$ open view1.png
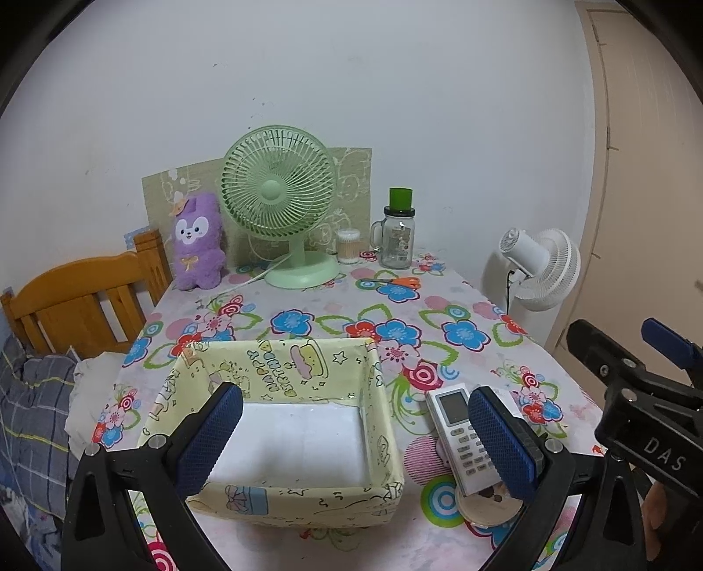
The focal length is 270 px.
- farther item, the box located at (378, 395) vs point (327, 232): Point (327, 232).
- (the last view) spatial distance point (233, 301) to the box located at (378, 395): 40.8 centimetres.
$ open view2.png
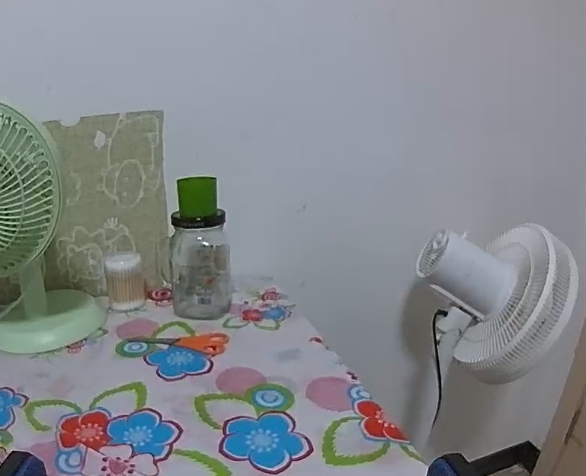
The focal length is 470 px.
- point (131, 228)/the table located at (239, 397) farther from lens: Point (131, 228).
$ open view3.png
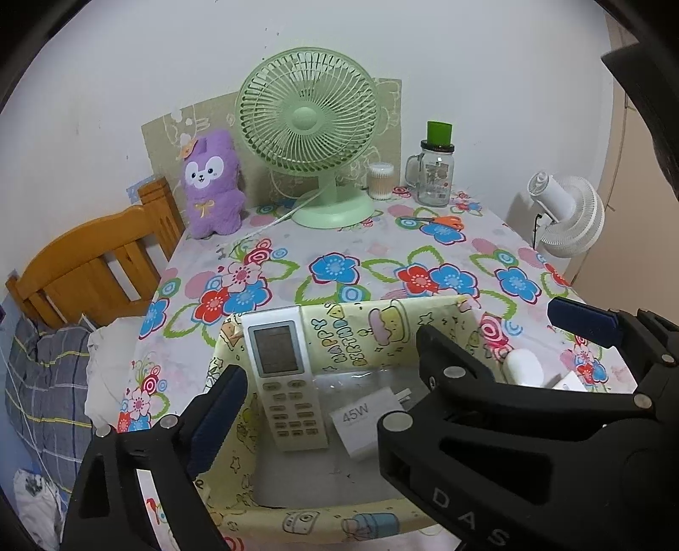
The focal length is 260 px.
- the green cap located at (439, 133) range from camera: 41.6 centimetres.
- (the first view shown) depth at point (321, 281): 56.7 centimetres.
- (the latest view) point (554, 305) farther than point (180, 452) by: 6.1 centimetres.
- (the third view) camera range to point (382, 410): 19.5 centimetres.
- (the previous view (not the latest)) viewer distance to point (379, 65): 76.7 centimetres.
